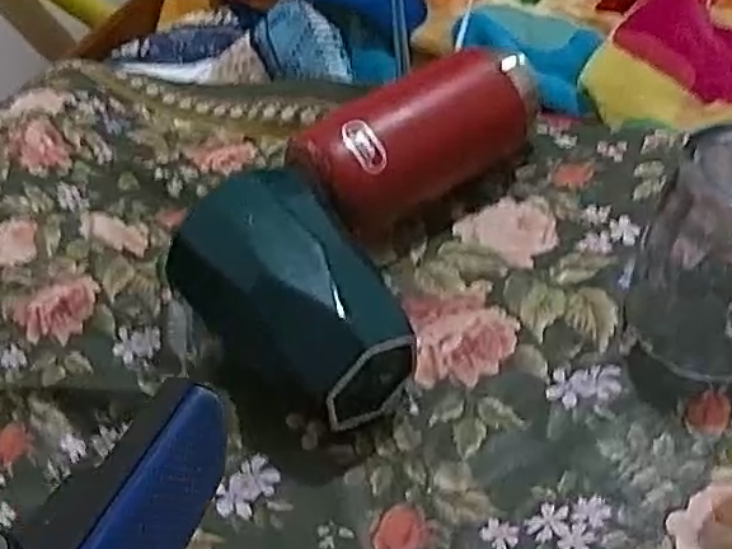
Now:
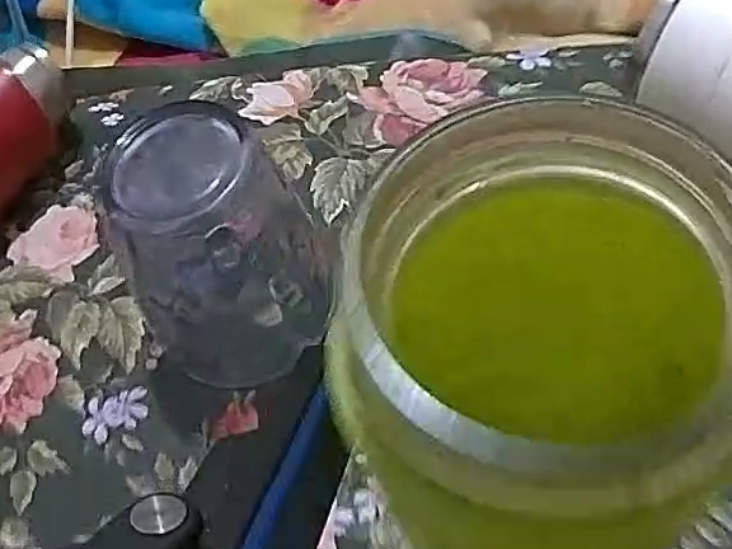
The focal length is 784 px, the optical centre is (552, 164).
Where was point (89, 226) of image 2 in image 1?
[547, 225]
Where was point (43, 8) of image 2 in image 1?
[417, 39]
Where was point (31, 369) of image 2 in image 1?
[485, 333]
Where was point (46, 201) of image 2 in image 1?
[495, 193]
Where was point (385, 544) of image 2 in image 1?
out of view
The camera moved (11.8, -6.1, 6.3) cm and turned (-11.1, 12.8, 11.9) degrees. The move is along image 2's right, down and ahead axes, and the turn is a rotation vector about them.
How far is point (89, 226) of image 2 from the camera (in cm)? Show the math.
Match in image 1: (547, 225)
Lens distortion: too large to triangulate
Estimated depth ≈ 30.0 cm
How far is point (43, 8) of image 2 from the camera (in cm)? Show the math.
Match in image 1: (417, 39)
Lens distortion: too large to triangulate
Estimated depth ≈ 50.9 cm
